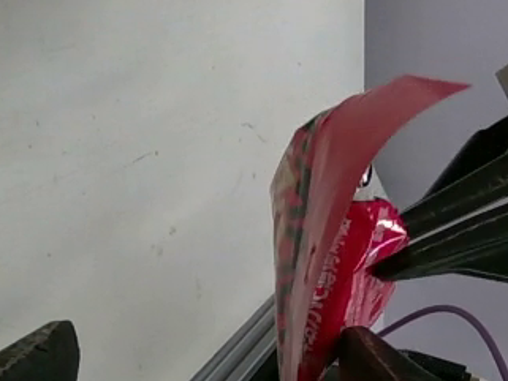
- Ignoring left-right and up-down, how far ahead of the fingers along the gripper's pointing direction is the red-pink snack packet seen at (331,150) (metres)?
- 0.027 metres.
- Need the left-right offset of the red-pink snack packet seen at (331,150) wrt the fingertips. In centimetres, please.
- From here, 2.9 centimetres right.
